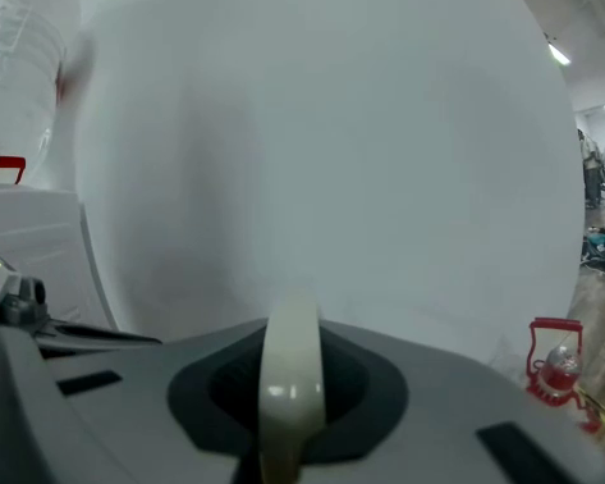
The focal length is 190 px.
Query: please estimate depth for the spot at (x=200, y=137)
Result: The range from the camera to the spot at (x=200, y=137) is 19.7cm.
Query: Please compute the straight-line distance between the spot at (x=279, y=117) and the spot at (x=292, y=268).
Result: The actual distance between the spot at (x=279, y=117) and the spot at (x=292, y=268) is close to 18.4cm.
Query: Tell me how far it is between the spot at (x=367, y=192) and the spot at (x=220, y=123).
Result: The direct distance between the spot at (x=367, y=192) and the spot at (x=220, y=123) works out to 19.8cm.
